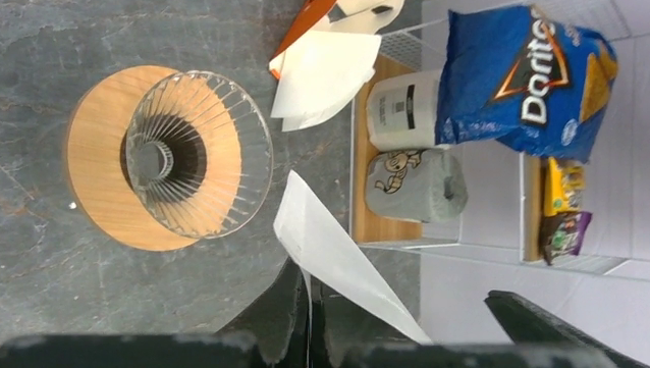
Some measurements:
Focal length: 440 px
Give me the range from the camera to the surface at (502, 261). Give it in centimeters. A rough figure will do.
74
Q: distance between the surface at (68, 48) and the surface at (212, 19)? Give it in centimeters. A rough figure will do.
16
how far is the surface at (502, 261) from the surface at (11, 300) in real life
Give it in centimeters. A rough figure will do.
68
